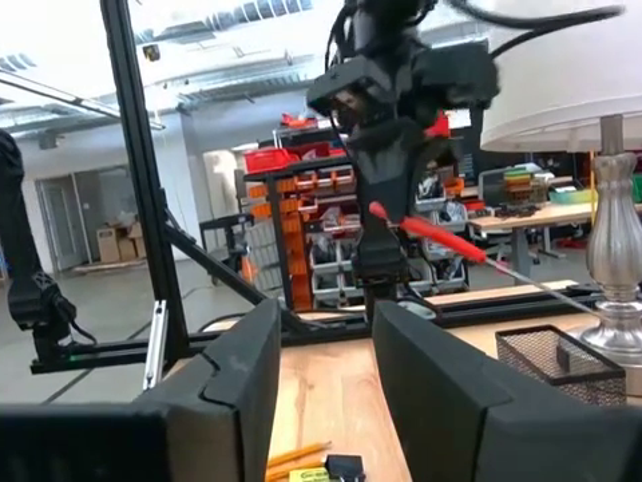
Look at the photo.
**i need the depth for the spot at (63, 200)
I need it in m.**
Estimated at 5.201 metres.

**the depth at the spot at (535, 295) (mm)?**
761 millimetres from the camera.

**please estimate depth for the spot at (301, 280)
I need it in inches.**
About 104.2 inches.

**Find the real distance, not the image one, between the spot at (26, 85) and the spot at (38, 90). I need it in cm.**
17.0 centimetres or so.

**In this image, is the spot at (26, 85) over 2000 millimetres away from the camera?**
Yes

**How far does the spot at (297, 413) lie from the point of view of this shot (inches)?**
Looks like 20.1 inches.

